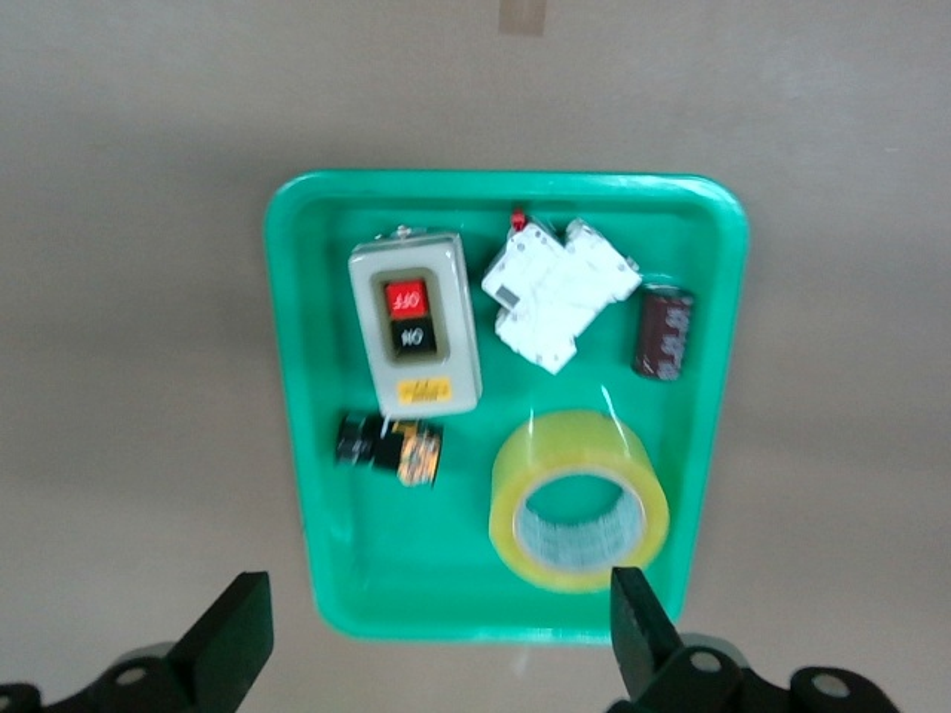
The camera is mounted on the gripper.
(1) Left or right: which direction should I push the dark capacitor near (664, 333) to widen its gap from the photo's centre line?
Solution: right
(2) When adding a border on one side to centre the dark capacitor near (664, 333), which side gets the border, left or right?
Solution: right
